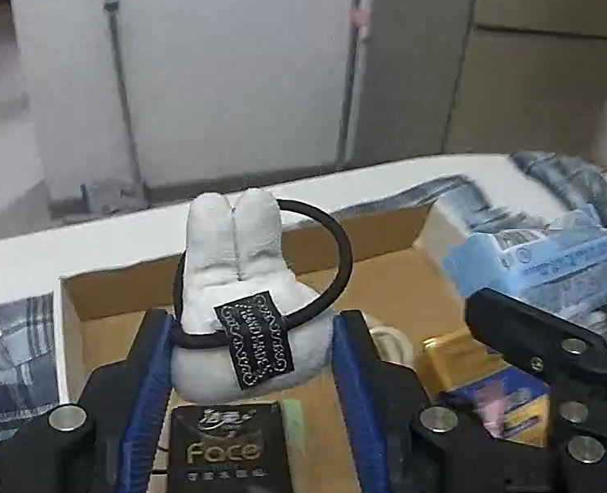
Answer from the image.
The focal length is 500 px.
Q: Tell me if pixel column 242, row 50 is farther away than pixel column 22, row 416. Reply YES or NO.
A: YES.
Q: Please tell me the depth of pixel column 318, row 139 as seen from the camera.
A: About 152 centimeters from the camera.
Q: how far away is pixel column 224, row 396 from the camera in this shot
A: About 12 centimeters from the camera.
Q: Estimate depth: pixel column 250, row 2.
A: Approximately 116 centimeters.
Q: Of pixel column 381, row 19 and pixel column 436, row 51, which one is farther from the camera?
A: It would be pixel column 381, row 19.
